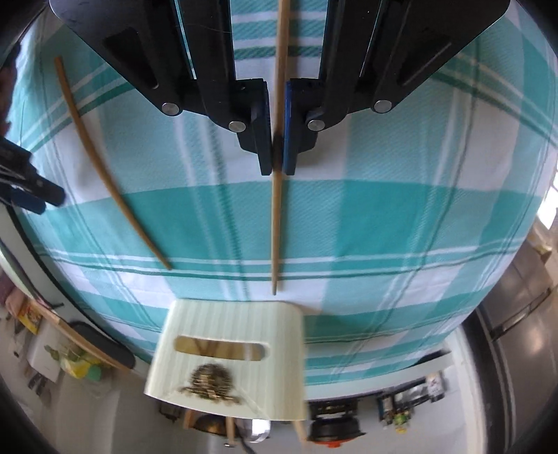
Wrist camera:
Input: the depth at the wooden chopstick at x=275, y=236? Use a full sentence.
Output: Seen from the camera, the wooden chopstick at x=275, y=236 lies at a depth of 6.3 inches.
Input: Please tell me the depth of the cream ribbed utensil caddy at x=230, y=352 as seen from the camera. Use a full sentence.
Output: The cream ribbed utensil caddy at x=230, y=352 has a depth from the camera of 6.7 inches.
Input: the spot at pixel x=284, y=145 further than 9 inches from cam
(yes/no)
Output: No
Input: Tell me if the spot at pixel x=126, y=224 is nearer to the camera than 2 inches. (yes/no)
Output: No
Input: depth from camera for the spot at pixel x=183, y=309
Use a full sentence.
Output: The spot at pixel x=183, y=309 sits 8.2 inches from the camera.
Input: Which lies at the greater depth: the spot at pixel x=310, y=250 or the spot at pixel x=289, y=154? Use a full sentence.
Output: Looking at the spot at pixel x=310, y=250 and the spot at pixel x=289, y=154, the one further back is the spot at pixel x=310, y=250.
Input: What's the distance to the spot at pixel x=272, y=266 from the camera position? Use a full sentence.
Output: In camera coordinates, the spot at pixel x=272, y=266 has a depth of 7.0 inches.
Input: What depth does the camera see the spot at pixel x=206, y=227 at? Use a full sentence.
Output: From the look of it, the spot at pixel x=206, y=227 is 6.1 inches from the camera.
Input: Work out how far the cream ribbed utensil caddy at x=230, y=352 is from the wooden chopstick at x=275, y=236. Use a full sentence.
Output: The real-world distance between the cream ribbed utensil caddy at x=230, y=352 and the wooden chopstick at x=275, y=236 is approximately 4.6 inches.
